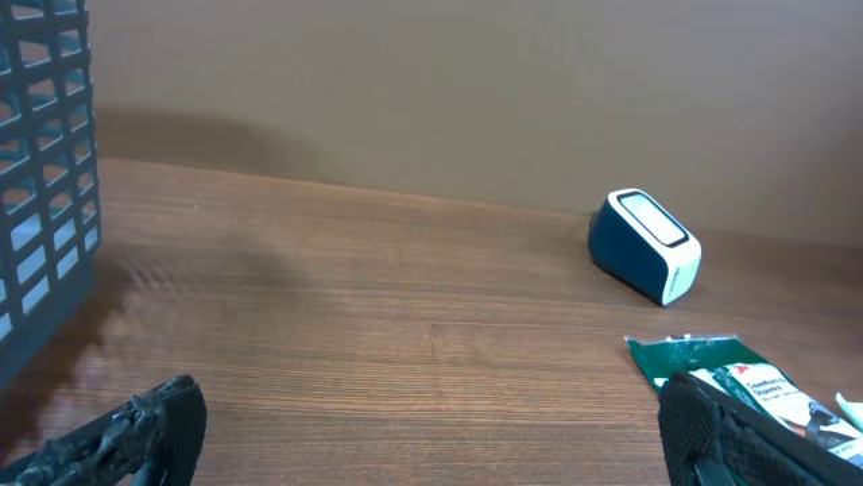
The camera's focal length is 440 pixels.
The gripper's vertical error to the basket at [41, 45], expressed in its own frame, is 0.065m up.
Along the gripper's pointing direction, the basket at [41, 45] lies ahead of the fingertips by 0.198m.
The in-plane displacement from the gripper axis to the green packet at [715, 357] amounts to 0.261m to the right and 0.197m down.
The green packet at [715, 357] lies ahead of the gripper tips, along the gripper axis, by 0.244m.
